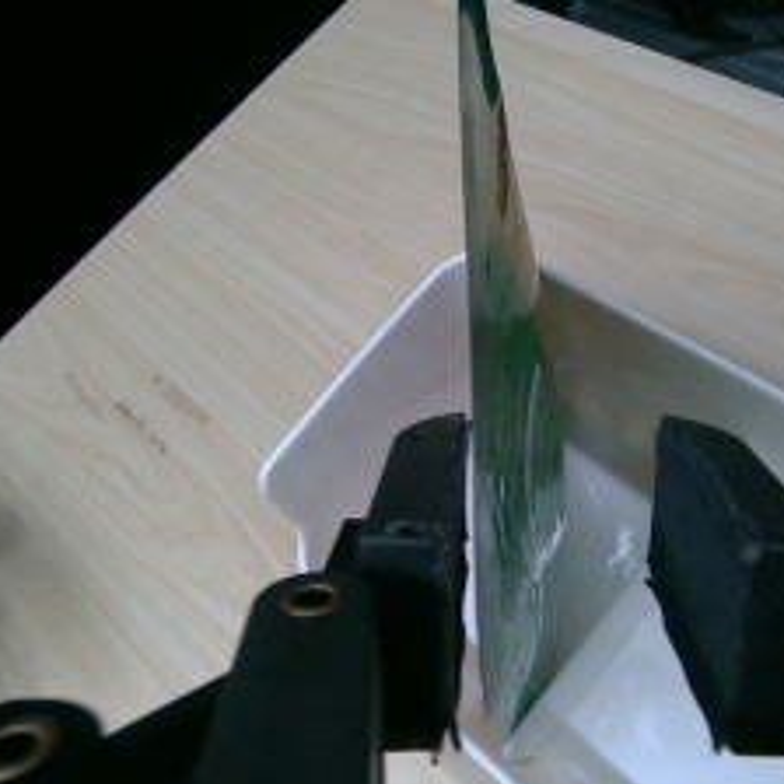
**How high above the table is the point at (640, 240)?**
0.0 inches

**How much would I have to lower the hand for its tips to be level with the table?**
8.1 inches

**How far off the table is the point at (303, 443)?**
3.6 inches

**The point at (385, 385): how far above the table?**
3.0 inches

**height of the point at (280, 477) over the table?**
3.4 inches

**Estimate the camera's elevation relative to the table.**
12.2 inches

